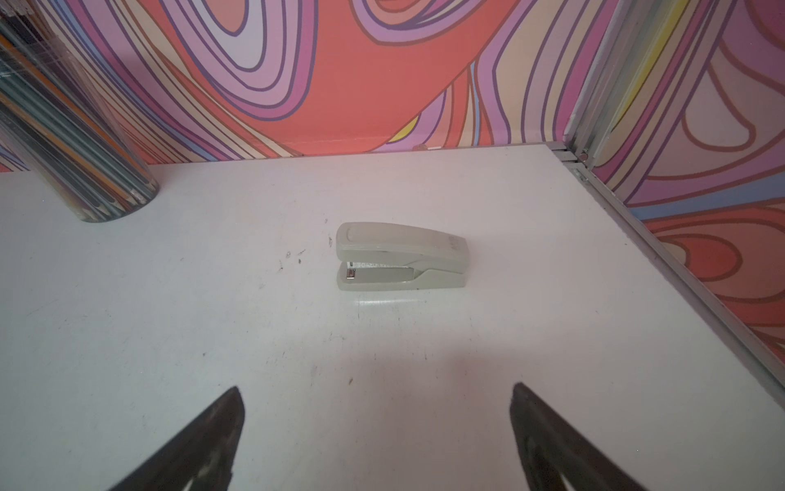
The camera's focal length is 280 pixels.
Locate the grey stapler and estimate the distance from the camera (cm). [400, 257], 21.4 centimeters
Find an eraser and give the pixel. not in view
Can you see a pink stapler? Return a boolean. false
